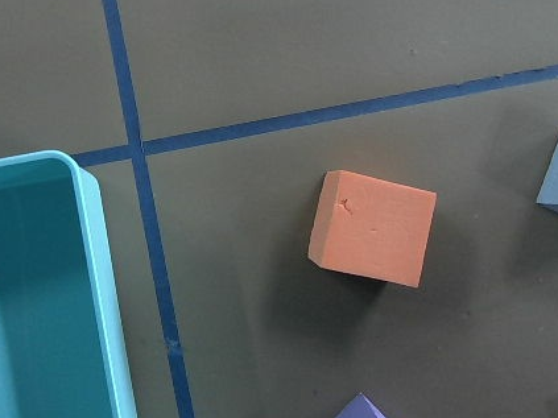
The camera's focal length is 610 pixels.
Q1. How far is the orange cube @ (372, 222) from me, looking through this camera in inches?
A1. Approximately 14.8 inches.

Q2. Give me the width of the orange cube @ (372, 222), please. Give it in inches.
A2. Approximately 2.7 inches.

